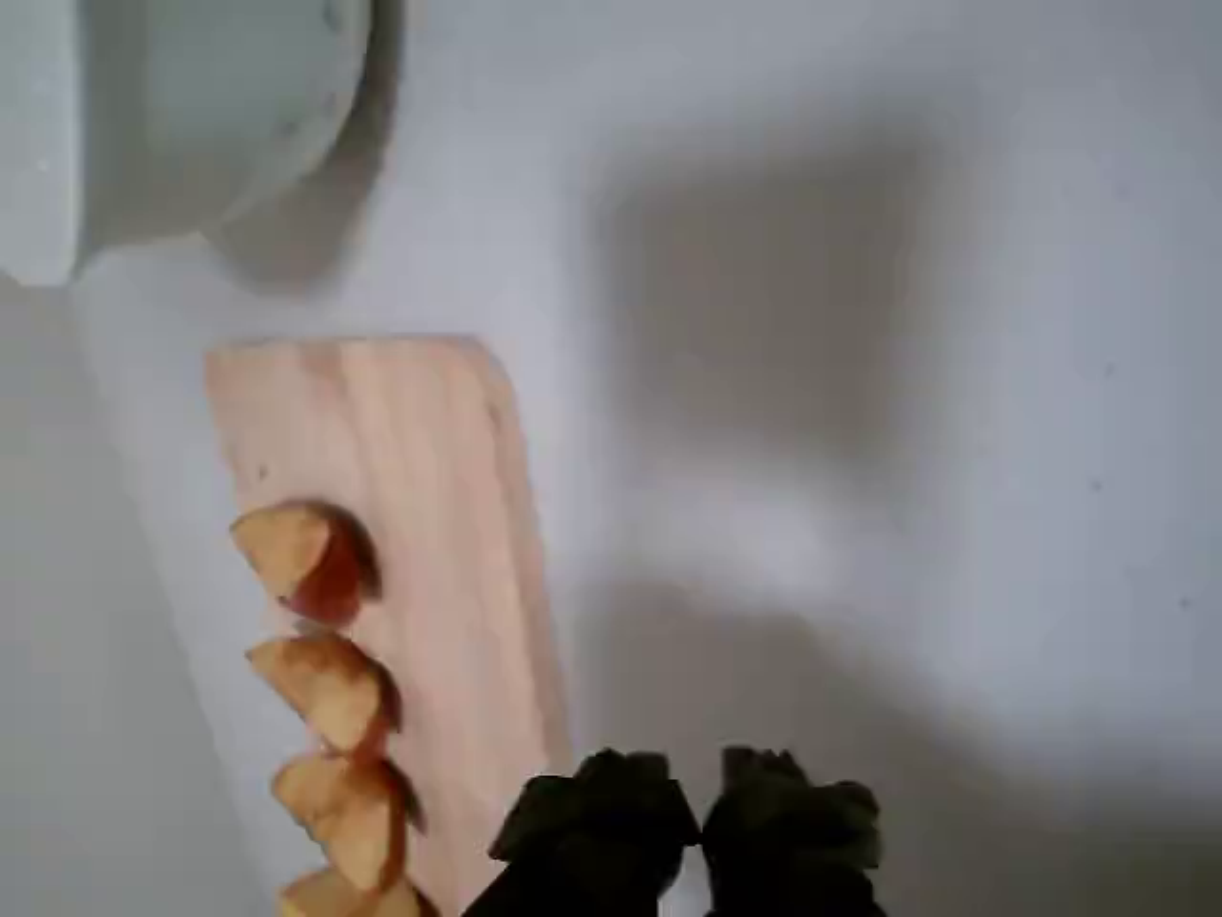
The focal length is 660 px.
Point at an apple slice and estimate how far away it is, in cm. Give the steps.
Pixel: (350, 803)
Edge pixels: (309, 755), (404, 867)
Span in pixels = sqrt((404 - 309)**2 + (867 - 755)**2) = 147 px
Actual span ~ 3.7 cm
Depth = focal length * actual span / span in pixels = 660 * 3.7 / 147 = 16.6 cm
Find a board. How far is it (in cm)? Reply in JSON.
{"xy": [396, 430], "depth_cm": 12.4}
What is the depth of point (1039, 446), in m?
0.064
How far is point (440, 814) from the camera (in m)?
0.163
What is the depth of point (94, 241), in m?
0.085
